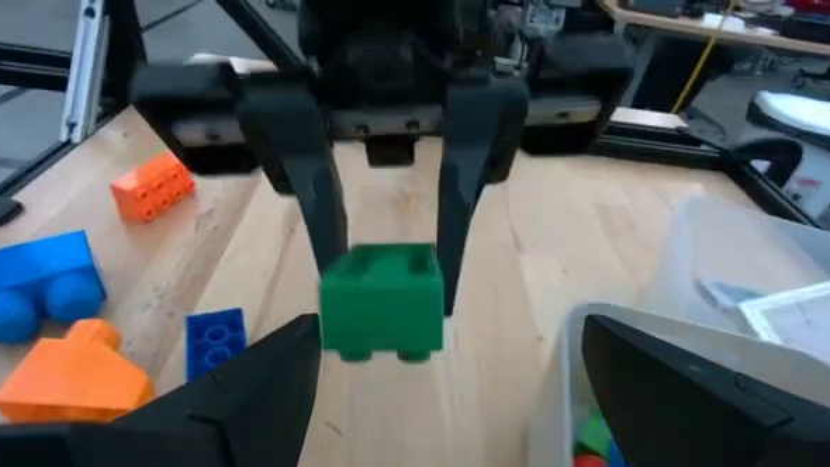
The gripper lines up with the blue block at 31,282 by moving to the left.
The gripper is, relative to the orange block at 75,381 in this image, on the right.
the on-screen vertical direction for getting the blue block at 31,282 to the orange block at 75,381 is down
